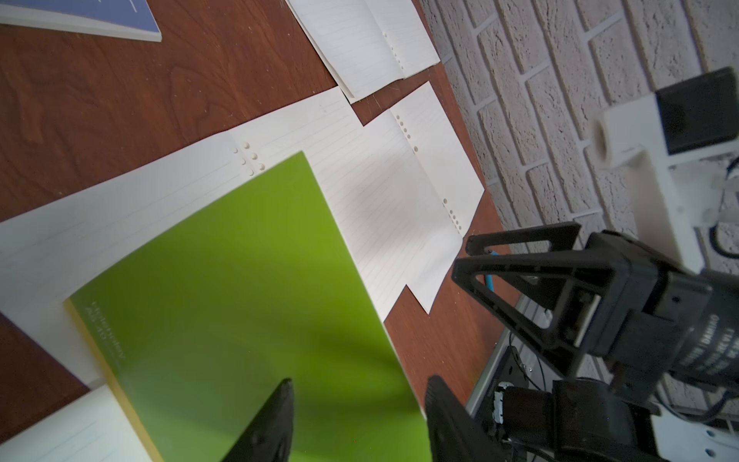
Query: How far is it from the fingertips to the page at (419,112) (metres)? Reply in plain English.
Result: Looks like 0.378m.
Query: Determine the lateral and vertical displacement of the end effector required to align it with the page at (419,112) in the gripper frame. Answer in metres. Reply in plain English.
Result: The gripper should go 0.083m right and 0.066m up.
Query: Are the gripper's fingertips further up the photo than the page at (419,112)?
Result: No.
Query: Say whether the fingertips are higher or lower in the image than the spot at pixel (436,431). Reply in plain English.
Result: In the image, the fingertips appear higher than the spot at pixel (436,431).
